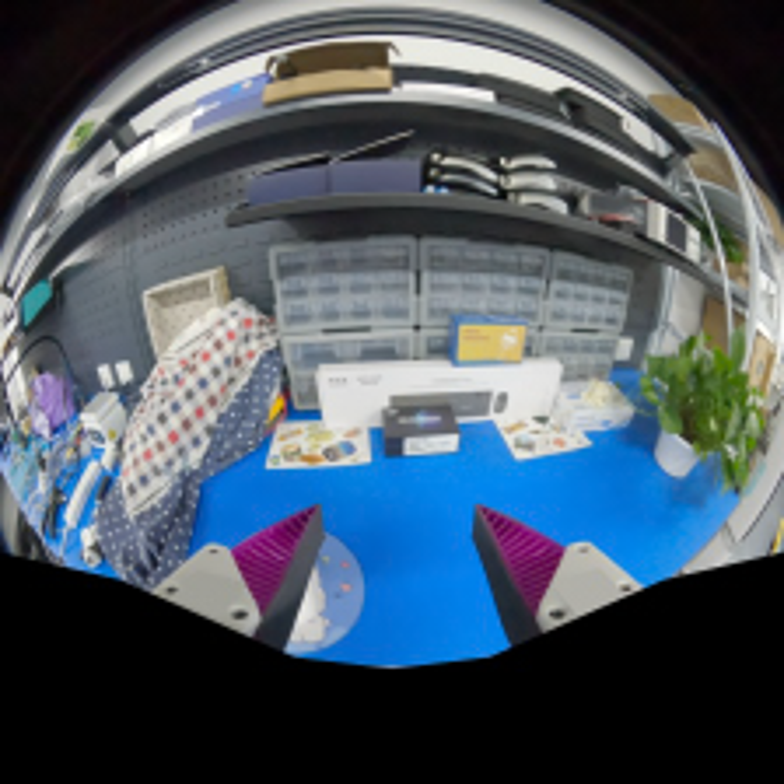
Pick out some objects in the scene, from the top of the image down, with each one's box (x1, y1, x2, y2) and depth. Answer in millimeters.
1. dark blue box: [329, 158, 424, 192], 393 mm
2. dark blue box: [248, 164, 329, 206], 400 mm
3. white wicker basket: [144, 266, 231, 357], 668 mm
4. polka dot cloth: [119, 298, 276, 518], 514 mm
5. yellow box: [455, 326, 525, 364], 573 mm
6. white keyboard box: [315, 357, 564, 427], 612 mm
7. small black box: [382, 406, 458, 455], 574 mm
8. sticker sheet: [497, 416, 592, 458], 619 mm
9. sticker sheet: [266, 420, 371, 469], 618 mm

